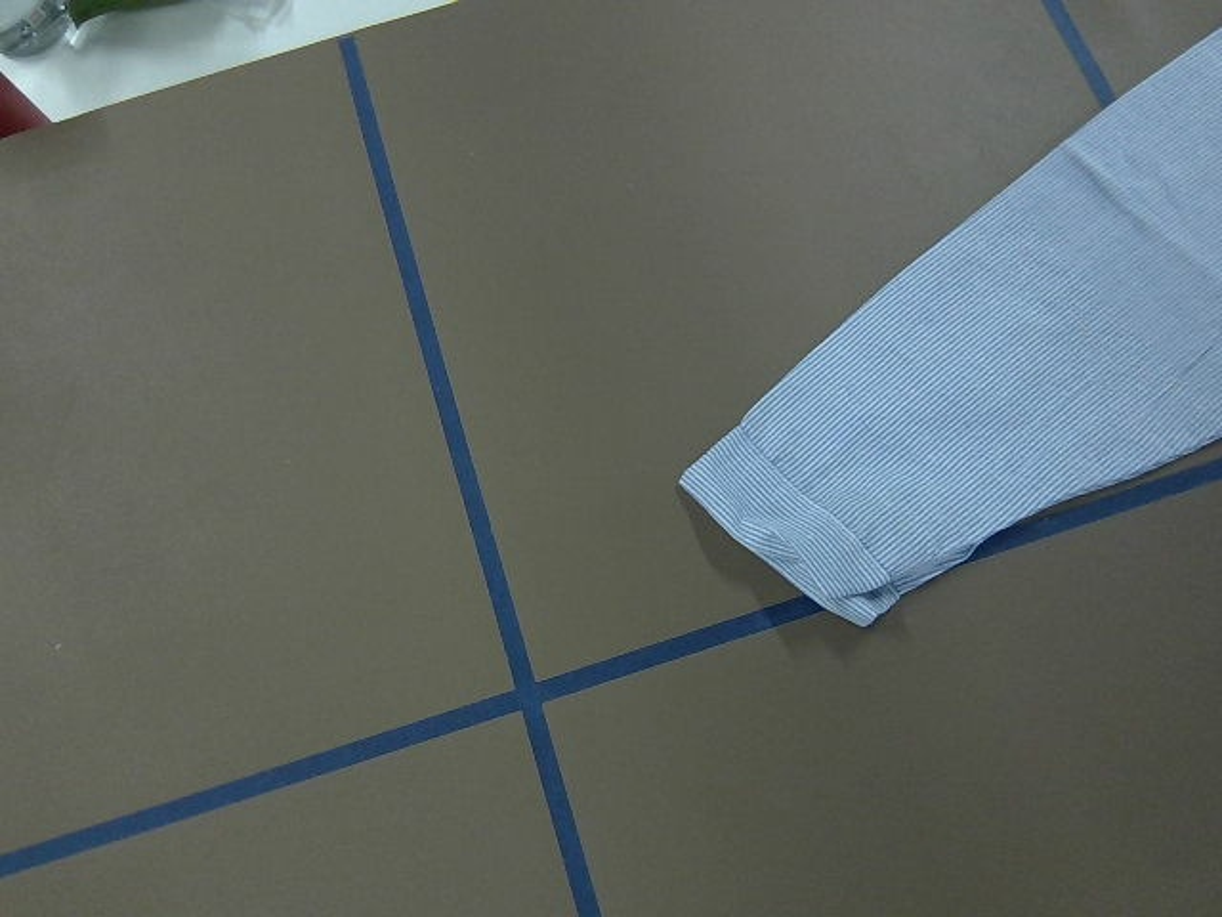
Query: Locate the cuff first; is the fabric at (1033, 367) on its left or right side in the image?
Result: right
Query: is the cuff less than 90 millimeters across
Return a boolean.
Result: true
